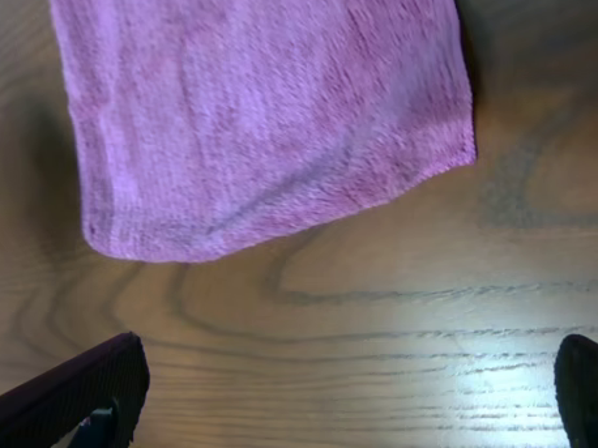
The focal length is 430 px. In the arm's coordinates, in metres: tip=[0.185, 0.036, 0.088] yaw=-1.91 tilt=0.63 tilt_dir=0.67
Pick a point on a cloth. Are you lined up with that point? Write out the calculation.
Cloth: pixel (268, 90)
Spot straight below the gripper: (470, 271)
Error right in the image ≈ -0.110 m
Error up in the image ≈ 0.084 m
Image right, in the arm's axes = (cos(yaw), sin(yaw)) = (cos(-1.91), sin(-1.91)) = (-0.333, -0.943)
Image up, in the arm's axes = (-sin(yaw), cos(yaw)) = (0.943, -0.333)
Move = error right * image right + error up * image up = -0.110 * (-0.333, -0.943) + 0.084 * (0.943, -0.333) = (0.116, 0.076) m
New position = tip + move = (0.185, 0.036) + (0.116, 0.076) = (0.301, 0.112) m
Length of the move = sqrt(0.116^2 + 0.076^2) = 0.139 m
Lined up (within 0.02 m)? 0.139 >= 0.02, so no
